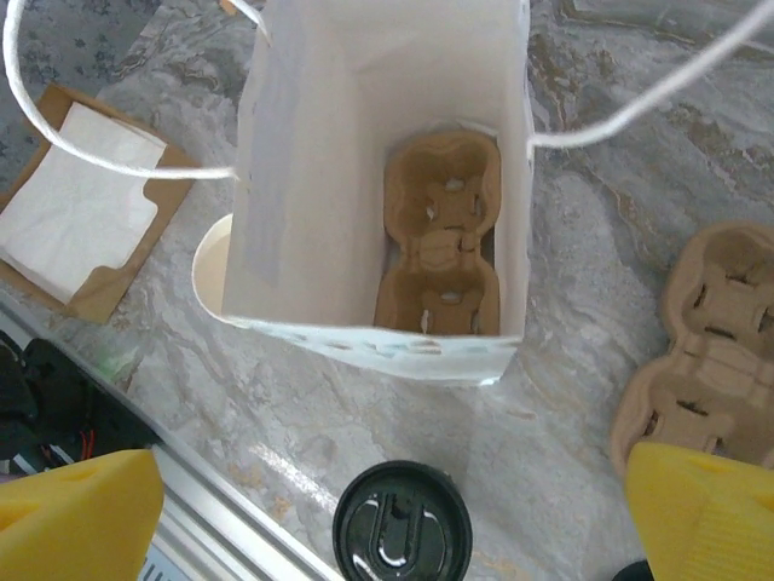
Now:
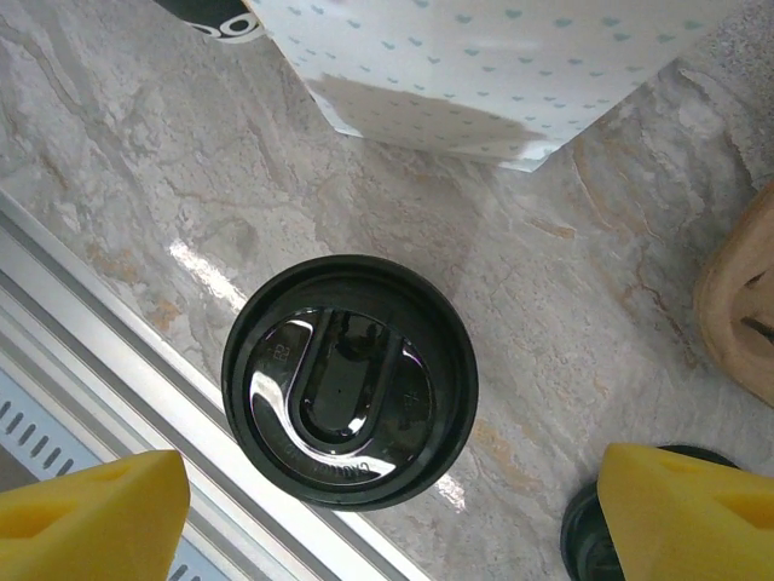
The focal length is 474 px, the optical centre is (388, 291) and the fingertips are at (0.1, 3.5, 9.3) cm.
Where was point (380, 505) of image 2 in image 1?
out of view
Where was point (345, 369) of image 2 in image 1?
[397, 525]
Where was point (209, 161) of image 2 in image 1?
[302, 402]
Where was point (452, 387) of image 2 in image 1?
[452, 527]
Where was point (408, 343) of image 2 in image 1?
[426, 506]
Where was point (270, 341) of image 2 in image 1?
[357, 515]
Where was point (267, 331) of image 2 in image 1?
[355, 509]
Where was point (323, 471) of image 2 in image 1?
out of view
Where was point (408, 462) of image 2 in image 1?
[437, 573]
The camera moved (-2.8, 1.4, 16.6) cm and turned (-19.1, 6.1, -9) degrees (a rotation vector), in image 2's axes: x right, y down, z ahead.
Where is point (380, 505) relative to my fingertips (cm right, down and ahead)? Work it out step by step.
Match in image 1: out of view, so can't triangulate
Depth ≈ 15.6 cm
Right of the camera = (x − centre x) × depth ÷ focal length = (380 − 388) × 15.6 ÷ 474 = -0.3 cm
Down from the camera = (y − centre y) × depth ÷ focal length = (505 − 291) × 15.6 ÷ 474 = 7.0 cm
Offset = (right, down, depth) − fingertips = (-0.3, 7.0, 15.6) − (0.1, 3.5, 9.3) = (-0.4, 3.5, 6.3) cm
Is that point where the fingertips would close? no
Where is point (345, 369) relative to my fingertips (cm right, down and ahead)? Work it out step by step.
Match in image 1: (397, 525)
Lens distortion: small, but the parallax is too slight for a reliable depth
Depth ≈ 14.7 cm
Right of the camera = (x − centre x) × depth ÷ focal length = (345 − 388) × 14.7 ÷ 474 = -1.3 cm
Down from the camera = (y − centre y) × depth ÷ focal length = (369 − 291) × 14.7 ÷ 474 = 2.4 cm
Offset = (right, down, depth) − fingertips = (-1.3, 2.4, 14.7) − (0.1, 3.5, 9.3) = (-1.4, -1.1, 5.4) cm
Is that point where the fingertips would close? no
